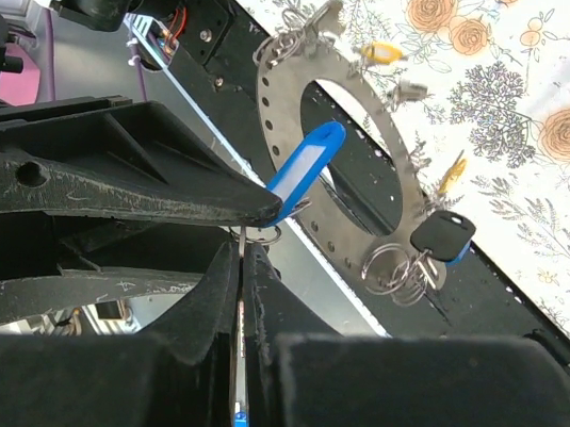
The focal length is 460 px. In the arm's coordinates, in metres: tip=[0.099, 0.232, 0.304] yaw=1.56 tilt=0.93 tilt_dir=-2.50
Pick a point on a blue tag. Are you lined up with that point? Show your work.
Blue tag: pixel (313, 154)
Spot straight below the gripper: (479, 158)
Offset right in the image ≈ 0.010 m (measured in the arm's xy plane; from this camera angle, the point appears left of the landing spot)
Offset up in the image ≈ 0.027 m
Image right, in the arm's axes = (cos(yaw), sin(yaw)) = (cos(1.56), sin(1.56)) = (0.011, 1.000)
Image up, in the arm's axes = (-sin(yaw), cos(yaw)) = (-1.000, 0.011)
Move = offset right × image right + offset up × image up = 0.010 × (0.011, 1.000) + 0.027 × (-1.000, 0.011) = (-0.027, 0.010) m
New position = tip + move = (0.099, 0.232) + (-0.027, 0.010) = (0.072, 0.242) m
Distance to move = √((-0.027)² + 0.010²) = 0.029 m
Lined up (within 0.02 m)? 0.029 ≥ 0.02, so no
